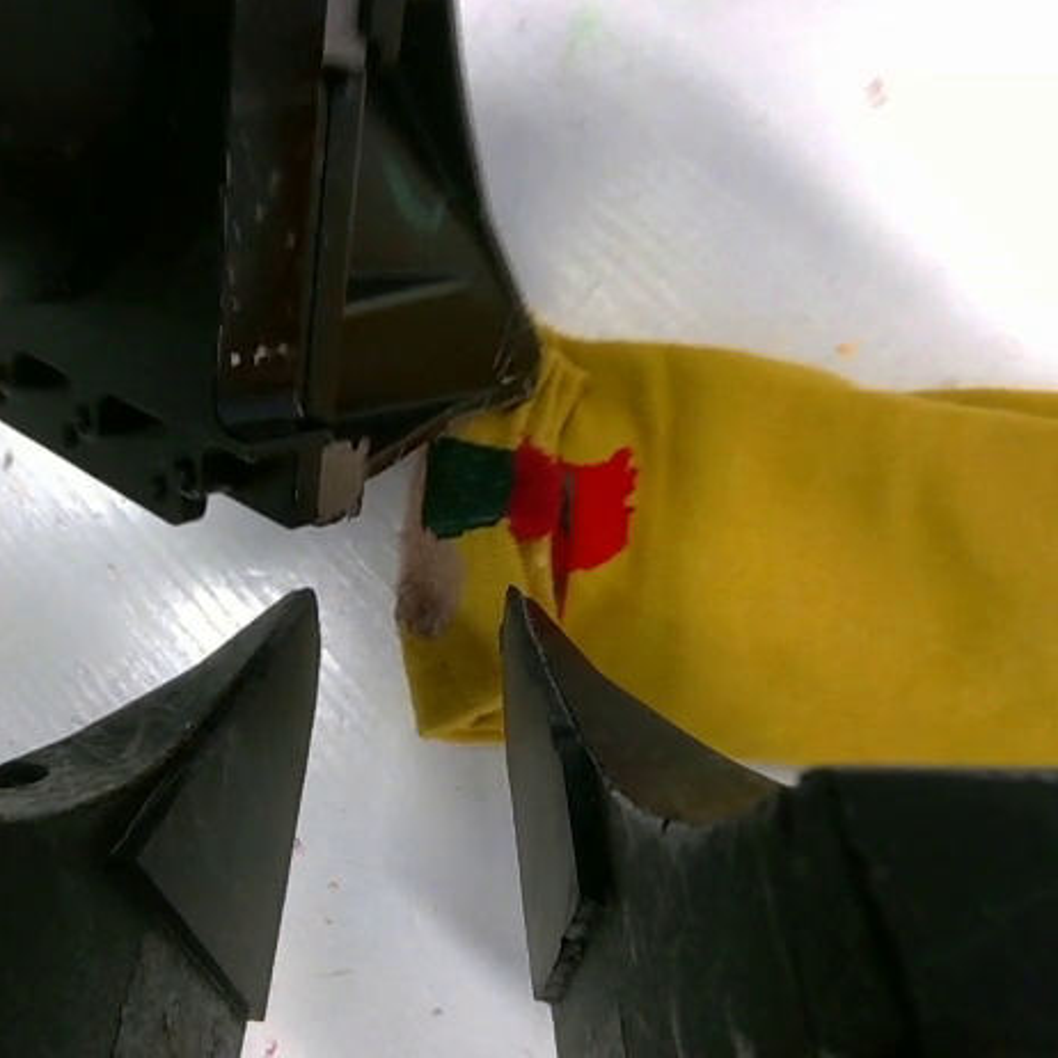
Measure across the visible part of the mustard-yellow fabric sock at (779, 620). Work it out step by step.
Actual size ≈ 7.7 cm
Endpoints: (769, 762), (797, 367)
Size in the image = sqrt((797 - 769)^2 + (762 - 367)^2) = 396 px
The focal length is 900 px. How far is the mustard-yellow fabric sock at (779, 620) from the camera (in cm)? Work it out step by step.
Depth = focal length * actual size / size in the image = 900 * 7.7 / 396 = 17.5 cm
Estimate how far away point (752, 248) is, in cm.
18.9
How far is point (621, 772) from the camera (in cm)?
7.6
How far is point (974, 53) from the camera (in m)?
0.187
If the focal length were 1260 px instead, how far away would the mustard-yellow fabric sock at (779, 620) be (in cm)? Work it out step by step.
Depth = focal length * actual size / size in the image = 1260 * 7.7 / 396 = 24.5 cm
